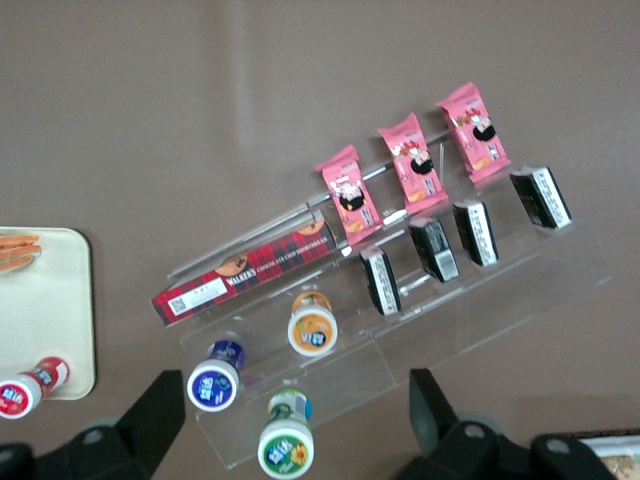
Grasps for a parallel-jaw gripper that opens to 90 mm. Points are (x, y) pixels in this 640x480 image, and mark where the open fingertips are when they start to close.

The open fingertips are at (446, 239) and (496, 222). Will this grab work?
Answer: Yes

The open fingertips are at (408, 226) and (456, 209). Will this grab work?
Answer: No

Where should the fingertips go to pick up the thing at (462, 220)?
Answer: [[448, 240], [494, 221]]

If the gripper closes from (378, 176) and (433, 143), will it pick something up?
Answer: Yes

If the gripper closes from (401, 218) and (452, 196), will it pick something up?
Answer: No

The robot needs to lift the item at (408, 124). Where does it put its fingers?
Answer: [[385, 179], [432, 155]]

